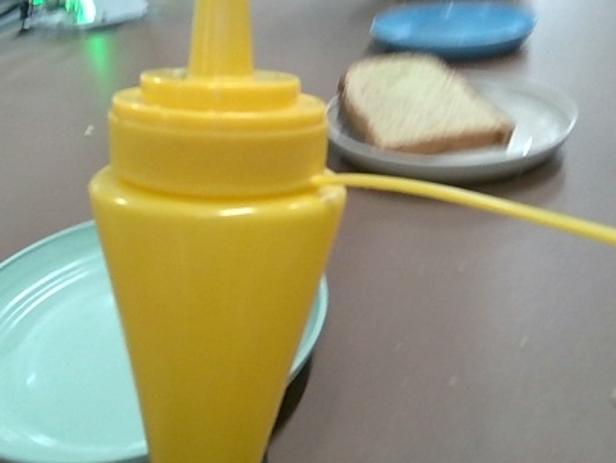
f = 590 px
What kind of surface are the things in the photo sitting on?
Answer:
A brownish-grey tabletop.
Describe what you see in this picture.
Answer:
A yellow squeeze bottle stands in the foreground on a brownish-grey surface, with a pale green plate behind it, a slice of bread on a light grey plate, and a blue plate farther back.
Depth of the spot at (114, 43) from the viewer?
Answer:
91 centimeters.
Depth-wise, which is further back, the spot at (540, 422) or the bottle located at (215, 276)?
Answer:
The spot at (540, 422).
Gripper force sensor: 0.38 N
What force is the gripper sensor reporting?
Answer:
The gripper force sensor reads 0.38 N.
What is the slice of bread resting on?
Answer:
The slice of bread is on a light grey plate.
